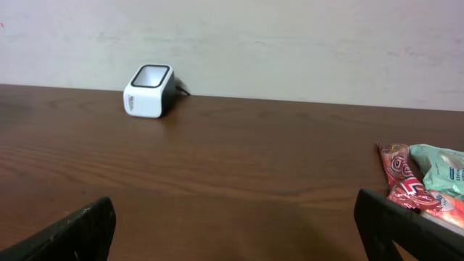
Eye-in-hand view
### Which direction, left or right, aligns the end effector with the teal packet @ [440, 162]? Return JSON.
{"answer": "right"}

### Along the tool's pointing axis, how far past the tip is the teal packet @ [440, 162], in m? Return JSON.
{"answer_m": 0.221}

